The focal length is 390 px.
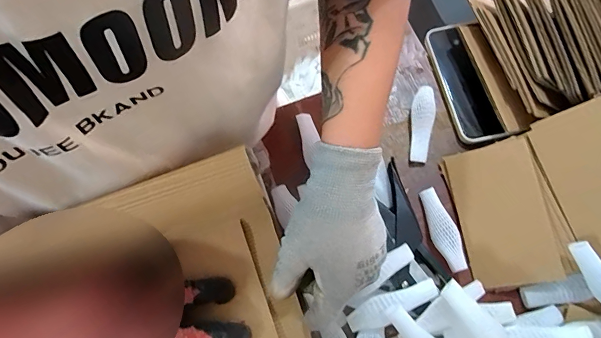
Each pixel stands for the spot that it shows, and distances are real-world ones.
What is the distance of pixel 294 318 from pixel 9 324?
0.679ft

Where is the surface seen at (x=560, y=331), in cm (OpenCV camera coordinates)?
(23.1, 14.5, 33.8)

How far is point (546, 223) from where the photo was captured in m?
0.372

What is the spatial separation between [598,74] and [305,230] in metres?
0.340

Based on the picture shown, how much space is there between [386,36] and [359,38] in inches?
0.94

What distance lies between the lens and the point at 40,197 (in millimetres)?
251

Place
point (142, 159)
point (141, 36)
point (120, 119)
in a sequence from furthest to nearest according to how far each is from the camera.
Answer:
1. point (142, 159)
2. point (120, 119)
3. point (141, 36)

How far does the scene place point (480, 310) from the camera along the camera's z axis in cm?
32.9

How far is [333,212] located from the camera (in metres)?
0.283

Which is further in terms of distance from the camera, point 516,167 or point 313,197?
point 516,167

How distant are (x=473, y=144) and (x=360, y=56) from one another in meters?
0.208

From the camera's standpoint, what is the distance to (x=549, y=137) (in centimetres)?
38.8

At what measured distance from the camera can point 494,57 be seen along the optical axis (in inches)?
16.56

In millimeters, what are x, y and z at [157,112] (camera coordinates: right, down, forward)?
(-84, -34, 237)

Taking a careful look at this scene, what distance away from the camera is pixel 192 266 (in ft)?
1.148

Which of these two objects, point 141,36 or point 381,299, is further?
point 381,299

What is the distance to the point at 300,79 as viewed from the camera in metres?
0.536

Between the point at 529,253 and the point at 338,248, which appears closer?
the point at 338,248

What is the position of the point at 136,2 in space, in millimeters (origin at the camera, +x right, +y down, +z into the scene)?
(-67, -68, 164)

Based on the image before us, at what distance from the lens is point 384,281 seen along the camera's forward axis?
15.25 inches

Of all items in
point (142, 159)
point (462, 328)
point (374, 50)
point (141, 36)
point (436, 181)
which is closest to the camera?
point (141, 36)

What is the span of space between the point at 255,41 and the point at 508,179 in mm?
296

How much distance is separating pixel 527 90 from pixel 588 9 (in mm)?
111
